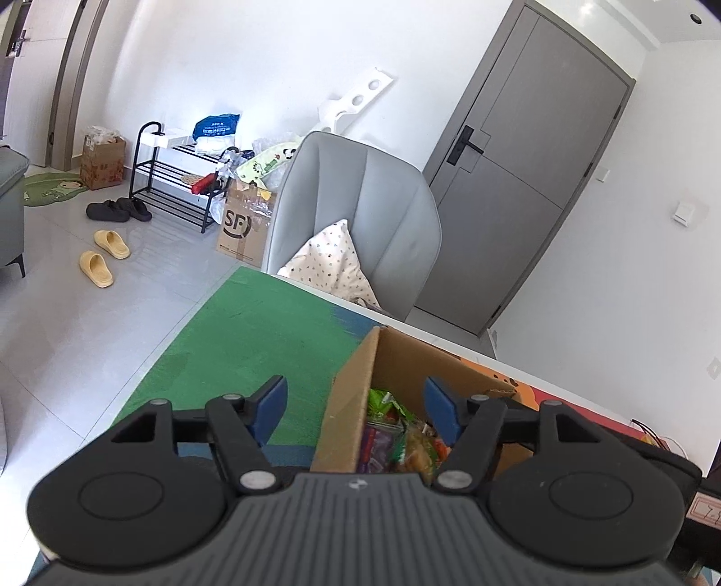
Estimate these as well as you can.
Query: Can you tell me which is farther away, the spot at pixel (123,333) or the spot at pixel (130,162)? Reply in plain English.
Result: I think the spot at pixel (130,162).
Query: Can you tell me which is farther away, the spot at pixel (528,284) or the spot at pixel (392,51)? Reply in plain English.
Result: I think the spot at pixel (528,284).
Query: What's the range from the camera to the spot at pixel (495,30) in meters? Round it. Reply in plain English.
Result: Around 1.2 m.
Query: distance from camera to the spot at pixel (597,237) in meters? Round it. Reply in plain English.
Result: Approximately 1.3 m.
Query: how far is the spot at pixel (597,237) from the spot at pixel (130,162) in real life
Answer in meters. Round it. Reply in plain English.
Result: Straight line: 2.8 m.
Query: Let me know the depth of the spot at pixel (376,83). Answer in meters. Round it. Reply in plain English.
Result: Roughly 1.4 m from the viewpoint.
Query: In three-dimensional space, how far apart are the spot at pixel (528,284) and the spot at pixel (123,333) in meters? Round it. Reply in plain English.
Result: I'd say 2.0 m.
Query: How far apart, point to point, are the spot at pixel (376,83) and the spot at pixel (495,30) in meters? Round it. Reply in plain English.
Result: 0.7 m or so.
